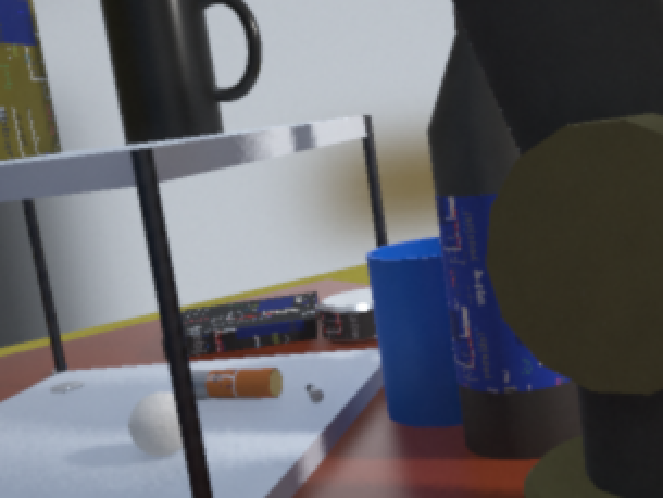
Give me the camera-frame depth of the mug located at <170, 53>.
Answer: 26.4 inches
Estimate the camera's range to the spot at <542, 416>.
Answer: 21.2 inches
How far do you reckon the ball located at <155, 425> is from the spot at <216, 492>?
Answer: 2.9 inches
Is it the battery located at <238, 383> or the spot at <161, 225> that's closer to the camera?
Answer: the spot at <161, 225>
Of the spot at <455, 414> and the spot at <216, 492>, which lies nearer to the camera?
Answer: the spot at <216, 492>
